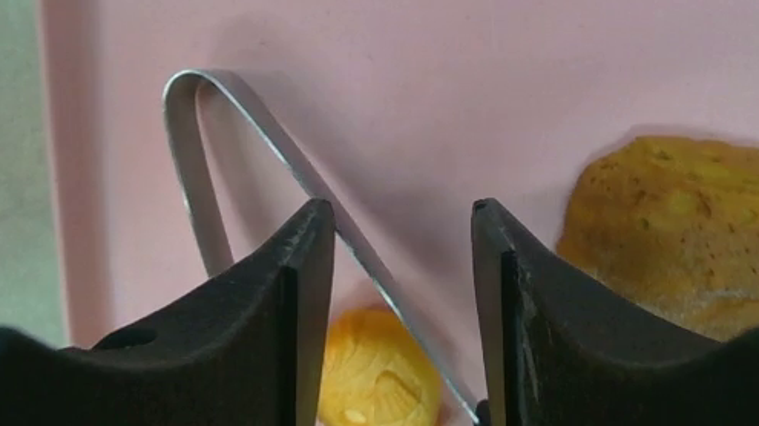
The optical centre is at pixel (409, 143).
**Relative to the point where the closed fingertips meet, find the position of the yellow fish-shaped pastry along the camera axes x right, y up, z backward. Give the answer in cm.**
(-0.6, -5.1, -2.2)

